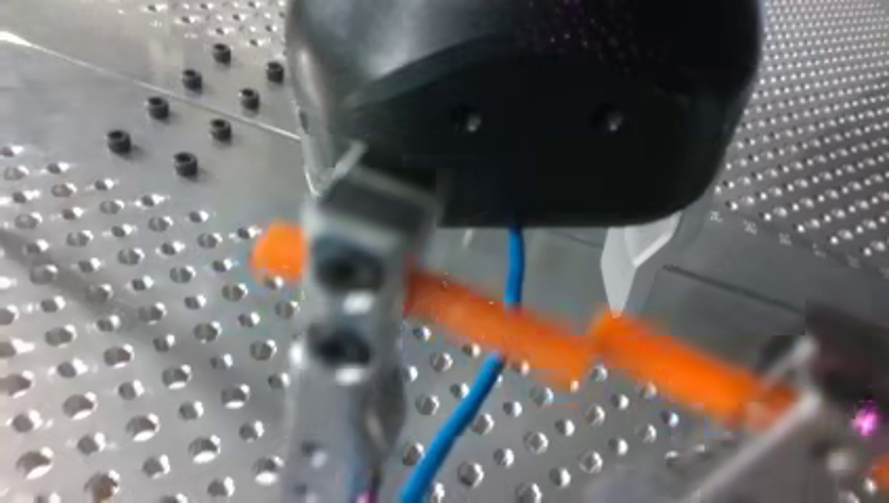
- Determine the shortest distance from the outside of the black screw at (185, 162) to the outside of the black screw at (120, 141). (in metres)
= 0.02
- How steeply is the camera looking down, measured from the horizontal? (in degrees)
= 43
